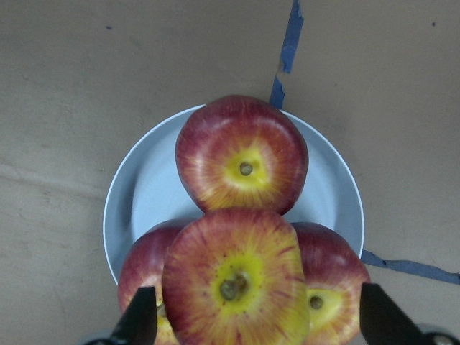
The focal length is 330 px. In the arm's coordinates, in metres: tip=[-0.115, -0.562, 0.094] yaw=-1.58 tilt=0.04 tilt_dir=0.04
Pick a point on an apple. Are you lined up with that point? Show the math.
Apple: at (241, 152)
Where the gripper would land: (256, 293)
Gap right in the image ≈ -0.005 m
Gap up in the image ≈ 0.068 m
Image right, in the arm's axes = (cos(yaw), sin(yaw)) = (cos(-1.58), sin(-1.58)) = (-0.009, -1.000)
Image up, in the arm's axes = (-sin(yaw), cos(yaw)) = (1.000, -0.009)
Move = gap right × image right + gap up × image up = -0.005 × (-0.009, -1.000) + 0.068 × (1.000, -0.009) = (0.068, 0.004) m
Target = tip + move = (-0.115, -0.562) + (0.068, 0.004) = (-0.047, -0.558) m
Distance to move = √(0.068² + 0.004²) = 0.068 m
Lined up (within 0.02 m)? 0.068 ≥ 0.02, so no
